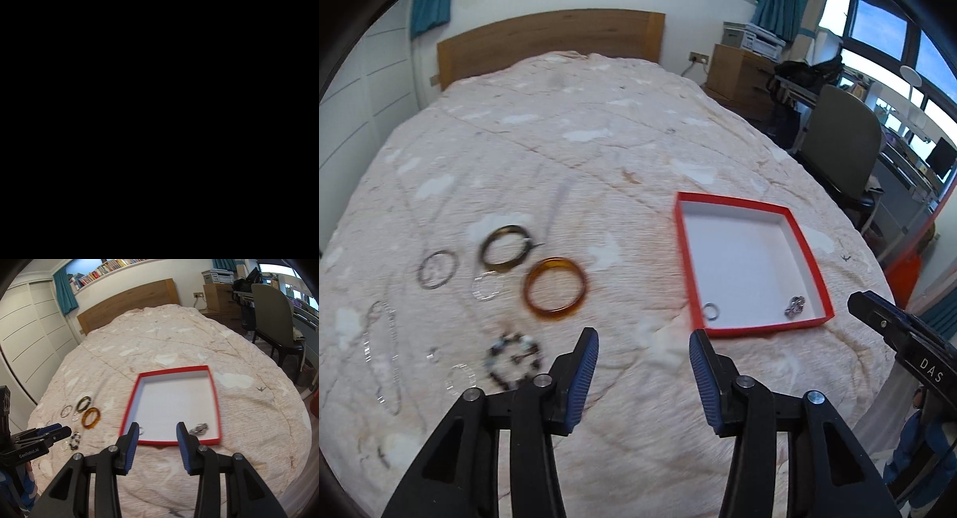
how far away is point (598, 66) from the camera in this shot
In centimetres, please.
91.2 centimeters.
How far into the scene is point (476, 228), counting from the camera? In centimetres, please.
29.8 centimeters.
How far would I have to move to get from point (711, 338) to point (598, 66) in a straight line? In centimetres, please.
133.8 centimeters.
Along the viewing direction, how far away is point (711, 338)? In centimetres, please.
24.1 centimeters.
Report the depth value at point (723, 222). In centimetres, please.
36.7 centimeters.
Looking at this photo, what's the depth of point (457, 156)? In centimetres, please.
41.1 centimeters.
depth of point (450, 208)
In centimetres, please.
31.5 centimeters.
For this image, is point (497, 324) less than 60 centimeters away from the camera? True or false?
True.
